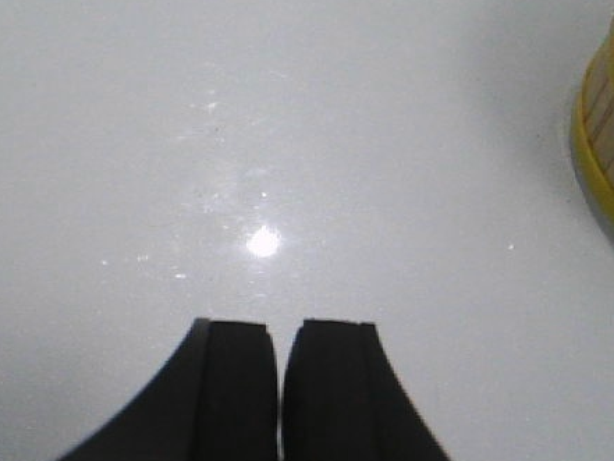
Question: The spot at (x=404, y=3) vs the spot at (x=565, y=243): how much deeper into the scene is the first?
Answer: 3.7 inches

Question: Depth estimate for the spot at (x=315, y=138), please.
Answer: 15.1 inches

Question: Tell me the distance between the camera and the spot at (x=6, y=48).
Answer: 16.3 inches

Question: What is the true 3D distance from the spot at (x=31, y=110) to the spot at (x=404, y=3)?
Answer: 9.6 inches

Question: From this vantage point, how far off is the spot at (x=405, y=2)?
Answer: 17.6 inches

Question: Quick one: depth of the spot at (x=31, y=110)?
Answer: 15.3 inches

